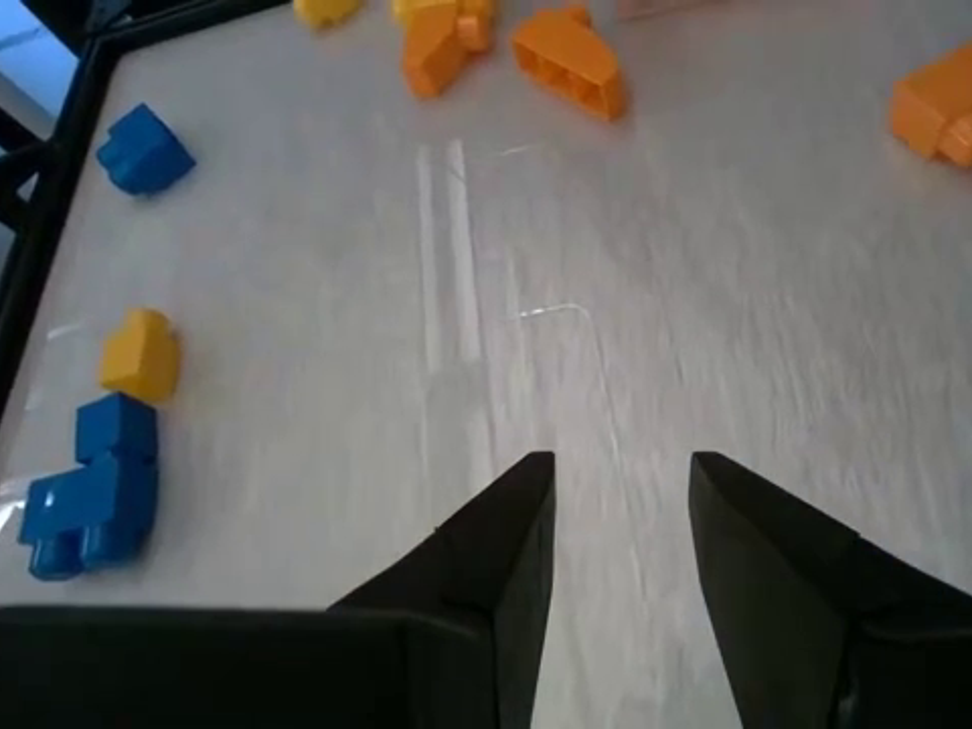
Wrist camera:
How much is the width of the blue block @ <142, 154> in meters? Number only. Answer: 0.061
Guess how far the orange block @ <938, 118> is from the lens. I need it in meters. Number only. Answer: 0.356
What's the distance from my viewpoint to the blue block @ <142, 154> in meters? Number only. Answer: 0.510
